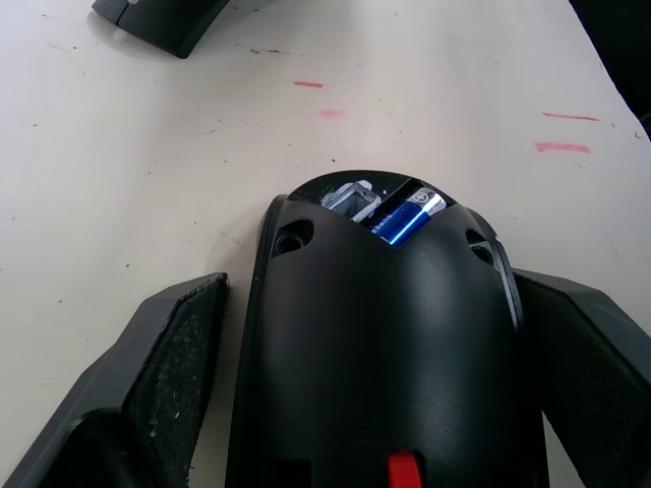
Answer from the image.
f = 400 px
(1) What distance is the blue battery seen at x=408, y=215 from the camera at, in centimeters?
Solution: 9.7
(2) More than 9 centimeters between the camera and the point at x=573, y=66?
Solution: Yes
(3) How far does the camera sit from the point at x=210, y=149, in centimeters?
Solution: 13.3
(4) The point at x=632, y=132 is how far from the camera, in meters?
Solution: 0.157
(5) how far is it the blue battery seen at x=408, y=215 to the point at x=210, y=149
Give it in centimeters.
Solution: 7.3
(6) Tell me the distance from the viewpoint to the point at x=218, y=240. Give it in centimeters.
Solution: 11.3
